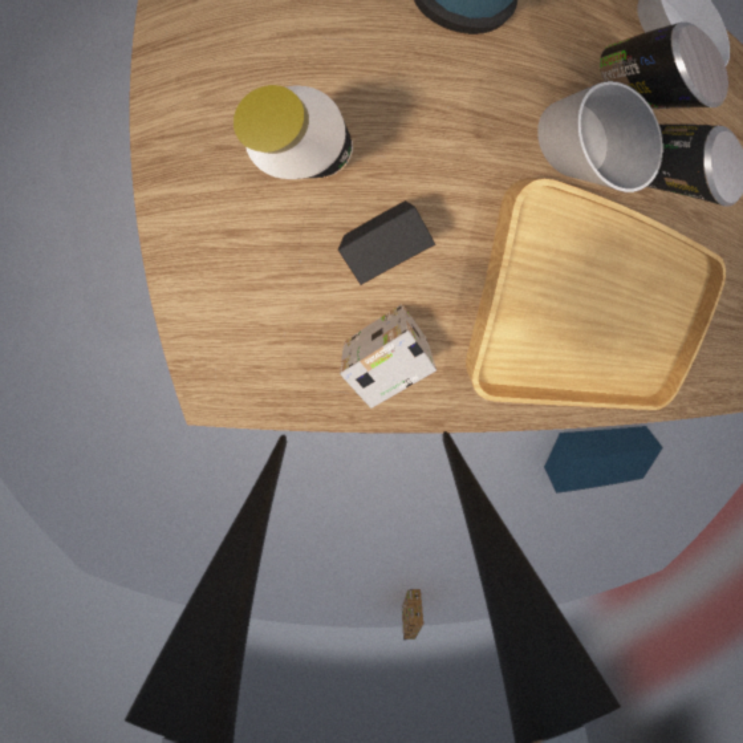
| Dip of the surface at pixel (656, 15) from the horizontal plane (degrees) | 76 |
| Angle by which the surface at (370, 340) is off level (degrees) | 90 |
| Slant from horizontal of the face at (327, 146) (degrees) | 66 |
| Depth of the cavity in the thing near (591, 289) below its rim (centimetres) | 2.4 |
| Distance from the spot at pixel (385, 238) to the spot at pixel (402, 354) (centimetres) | 9.7 |
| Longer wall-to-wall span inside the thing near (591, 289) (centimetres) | 31.7 |
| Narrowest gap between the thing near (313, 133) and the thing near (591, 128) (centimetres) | 16.0 |
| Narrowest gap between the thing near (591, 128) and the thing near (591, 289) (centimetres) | 0.9 |
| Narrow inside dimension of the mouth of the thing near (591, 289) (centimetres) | 21.3 |
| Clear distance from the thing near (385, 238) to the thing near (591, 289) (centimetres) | 6.8 |
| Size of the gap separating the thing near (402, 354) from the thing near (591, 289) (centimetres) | 4.6 |
